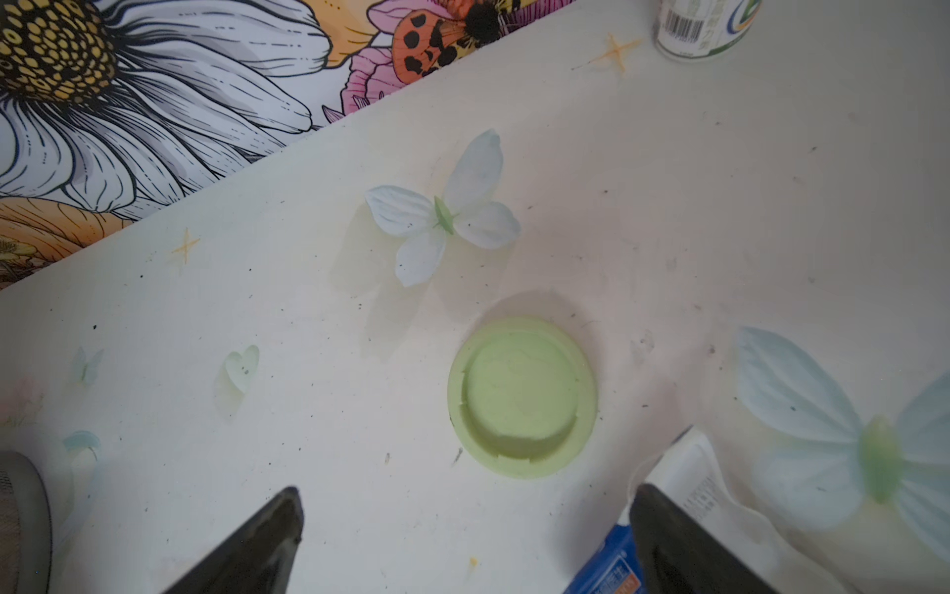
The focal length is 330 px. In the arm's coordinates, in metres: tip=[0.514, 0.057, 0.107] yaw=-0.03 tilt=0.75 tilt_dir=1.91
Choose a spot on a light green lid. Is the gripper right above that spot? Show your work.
Light green lid: at (522, 396)
Where the gripper would land: (521, 450)
Gap right in the image ≈ 0.001 m
Gap up in the image ≈ 0.026 m
Image right, in the arm's axes = (cos(yaw), sin(yaw)) = (cos(-0.03), sin(-0.03)) = (1.000, -0.030)
Image up, in the arm's axes = (-sin(yaw), cos(yaw)) = (0.030, 1.000)
Move = gap right * image right + gap up * image up = 0.001 * (1.000, -0.030) + 0.026 * (0.030, 1.000) = (0.002, 0.026) m
Goal = tip + move = (0.514, 0.057) + (0.002, 0.026) = (0.516, 0.083) m
Length of the move = sqrt(0.002^2 + 0.026^2) = 0.026 m
Lined up (within 0.02 m)? 0.026 >= 0.02, so no
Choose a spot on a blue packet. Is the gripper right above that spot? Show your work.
Blue packet: at (606, 565)
Where the gripper would land: (521, 450)
Gap right in the image ≈ 0.039 m
Gap up in the image ≈ -0.037 m
Image right, in the arm's axes = (cos(yaw), sin(yaw)) = (cos(-0.03), sin(-0.03)) = (1.000, -0.030)
Image up, in the arm's axes = (-sin(yaw), cos(yaw)) = (0.030, 1.000)
Move = gap right * image right + gap up * image up = 0.039 * (1.000, -0.030) + (-0.037) * (0.030, 1.000) = (0.038, -0.038) m
Goal = tip + move = (0.514, 0.057) + (0.038, -0.038) = (0.552, 0.019) m
Length of the move = sqrt(0.038^2 + (-0.038)^2) = 0.054 m
Lined up (within 0.02 m)? 0.054 >= 0.02, so no
